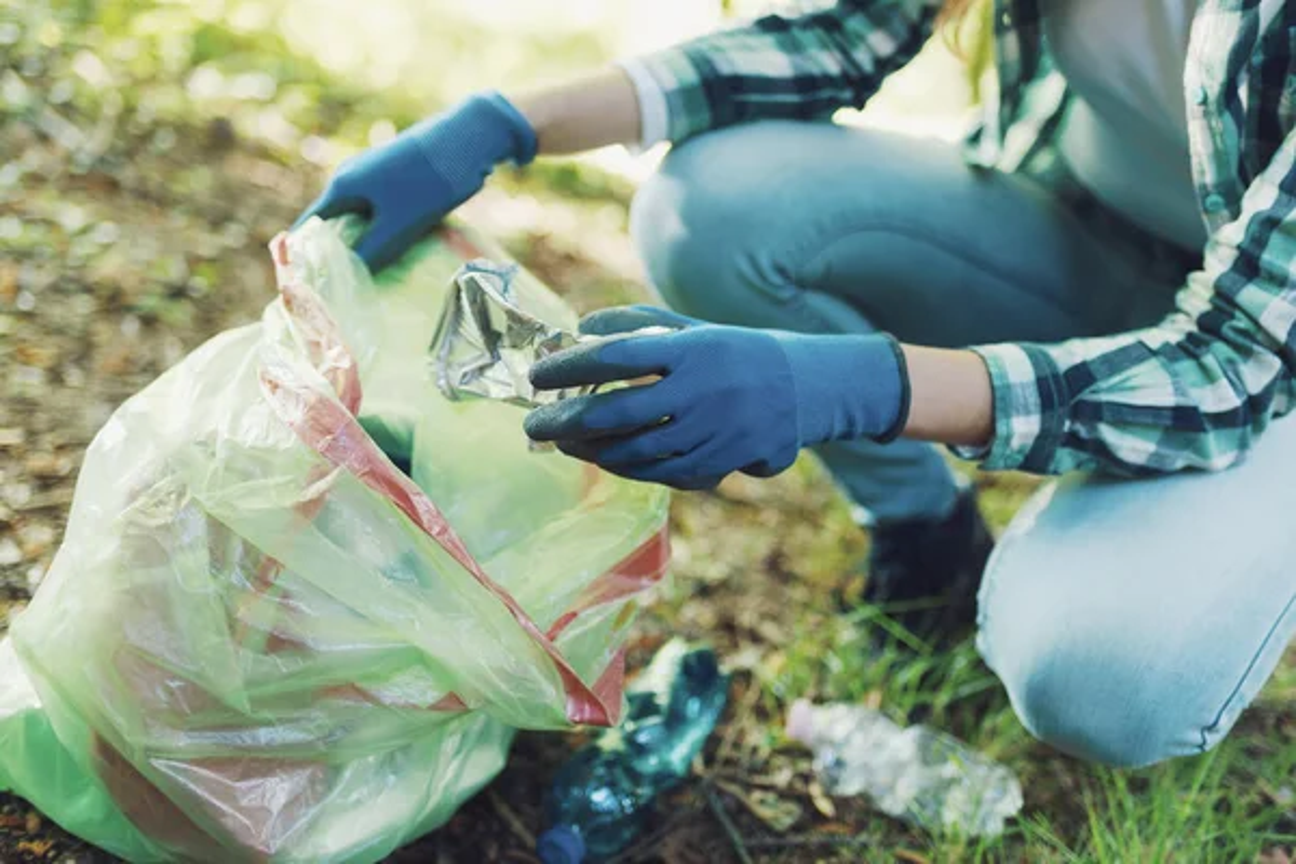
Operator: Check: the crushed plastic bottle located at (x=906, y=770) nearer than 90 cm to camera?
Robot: no
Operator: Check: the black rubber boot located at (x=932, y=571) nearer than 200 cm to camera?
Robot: yes
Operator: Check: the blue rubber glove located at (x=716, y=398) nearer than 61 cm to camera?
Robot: no
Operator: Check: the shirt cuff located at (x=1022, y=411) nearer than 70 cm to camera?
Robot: no
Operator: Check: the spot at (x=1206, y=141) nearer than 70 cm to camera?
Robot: no
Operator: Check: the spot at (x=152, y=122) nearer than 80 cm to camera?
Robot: no
